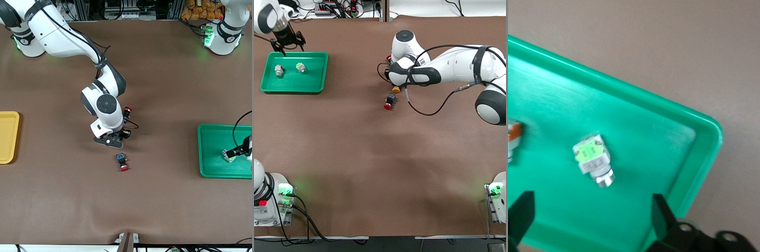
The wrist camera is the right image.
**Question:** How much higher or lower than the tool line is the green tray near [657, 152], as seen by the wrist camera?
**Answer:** up 1.9 cm

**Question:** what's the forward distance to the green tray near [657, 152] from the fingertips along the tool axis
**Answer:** about 11.5 cm

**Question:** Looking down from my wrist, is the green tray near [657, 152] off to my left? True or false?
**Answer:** false

